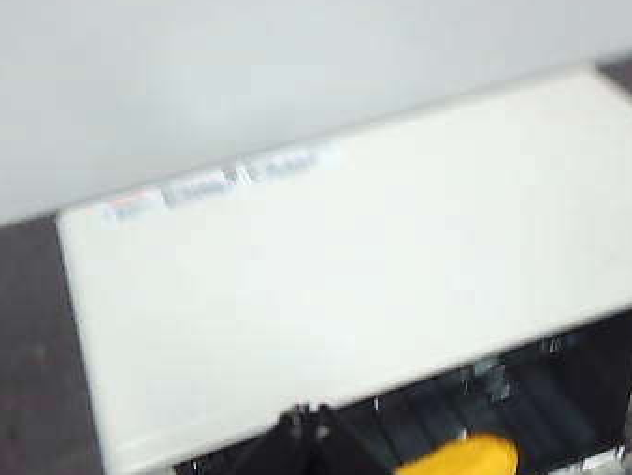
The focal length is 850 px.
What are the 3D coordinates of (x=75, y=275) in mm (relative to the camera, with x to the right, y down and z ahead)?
(-132, 21, 465)

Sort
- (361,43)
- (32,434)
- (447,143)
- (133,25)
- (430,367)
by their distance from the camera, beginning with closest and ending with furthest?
(430,367) < (447,143) < (32,434) < (133,25) < (361,43)

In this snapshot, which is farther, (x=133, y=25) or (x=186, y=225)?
(x=133, y=25)

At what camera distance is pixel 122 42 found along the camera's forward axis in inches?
29.36

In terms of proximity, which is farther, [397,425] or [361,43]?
[361,43]

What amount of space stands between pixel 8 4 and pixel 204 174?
295mm

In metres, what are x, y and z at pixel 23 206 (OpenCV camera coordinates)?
(-0.283, -0.030, 0.820)

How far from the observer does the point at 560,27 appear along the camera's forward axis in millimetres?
853

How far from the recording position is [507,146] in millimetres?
516

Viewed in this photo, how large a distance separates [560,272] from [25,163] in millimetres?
546

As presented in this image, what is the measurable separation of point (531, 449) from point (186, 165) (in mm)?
462

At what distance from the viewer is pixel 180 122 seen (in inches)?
31.81

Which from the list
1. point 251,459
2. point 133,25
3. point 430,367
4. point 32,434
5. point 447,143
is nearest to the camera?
point 251,459

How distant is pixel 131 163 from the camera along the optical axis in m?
0.822

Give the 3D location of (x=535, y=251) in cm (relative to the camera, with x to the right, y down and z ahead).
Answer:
(11.3, 0.7, 43.8)

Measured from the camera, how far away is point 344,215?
479mm

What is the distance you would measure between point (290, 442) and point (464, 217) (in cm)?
36.4

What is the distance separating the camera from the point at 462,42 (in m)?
0.835

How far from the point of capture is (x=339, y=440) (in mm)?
112

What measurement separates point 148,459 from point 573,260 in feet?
0.749

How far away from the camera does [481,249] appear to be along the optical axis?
44.4cm

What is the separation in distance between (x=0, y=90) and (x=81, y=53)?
7.7 cm

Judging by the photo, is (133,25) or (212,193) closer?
(212,193)
